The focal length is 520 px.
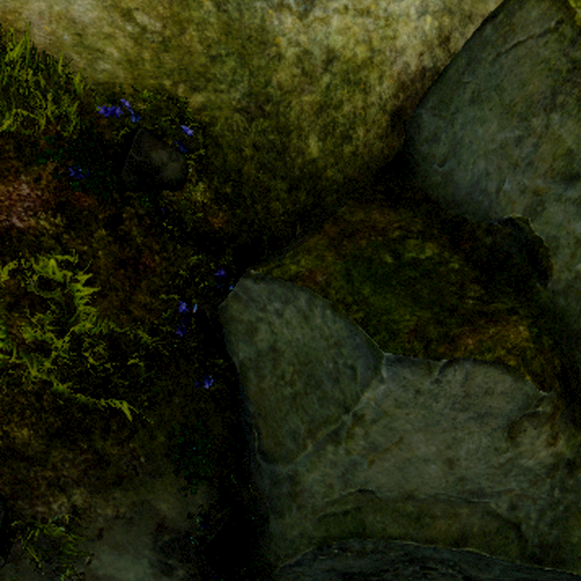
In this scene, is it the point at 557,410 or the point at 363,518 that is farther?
the point at 363,518

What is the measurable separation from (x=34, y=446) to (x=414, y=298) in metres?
3.58

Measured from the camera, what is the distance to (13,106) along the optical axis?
500 centimetres

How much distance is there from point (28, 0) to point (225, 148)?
2217 mm

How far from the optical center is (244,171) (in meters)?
6.07

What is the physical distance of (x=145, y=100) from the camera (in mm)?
5820

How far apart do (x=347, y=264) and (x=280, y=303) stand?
0.75 meters

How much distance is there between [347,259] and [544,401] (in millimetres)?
2259

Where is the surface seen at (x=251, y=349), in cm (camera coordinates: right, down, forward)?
(-38, 64, 549)

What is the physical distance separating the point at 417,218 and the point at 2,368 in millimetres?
4134

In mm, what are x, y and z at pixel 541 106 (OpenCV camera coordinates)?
(2300, -1632, 4860)

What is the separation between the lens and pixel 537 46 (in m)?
4.98

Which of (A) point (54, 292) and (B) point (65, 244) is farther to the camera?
(B) point (65, 244)

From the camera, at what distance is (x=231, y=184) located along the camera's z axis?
6.01 meters

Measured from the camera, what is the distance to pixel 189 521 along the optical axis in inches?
222

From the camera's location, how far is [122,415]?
201 inches

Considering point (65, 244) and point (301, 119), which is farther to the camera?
point (301, 119)

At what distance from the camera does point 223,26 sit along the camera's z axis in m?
6.37

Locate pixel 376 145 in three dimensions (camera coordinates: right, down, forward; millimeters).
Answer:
(1057, -1645, 6454)

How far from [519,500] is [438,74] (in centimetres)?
485

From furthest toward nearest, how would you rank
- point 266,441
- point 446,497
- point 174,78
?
1. point 174,78
2. point 266,441
3. point 446,497

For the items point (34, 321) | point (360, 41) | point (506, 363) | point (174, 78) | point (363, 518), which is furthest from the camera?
point (360, 41)

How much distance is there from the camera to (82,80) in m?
5.32
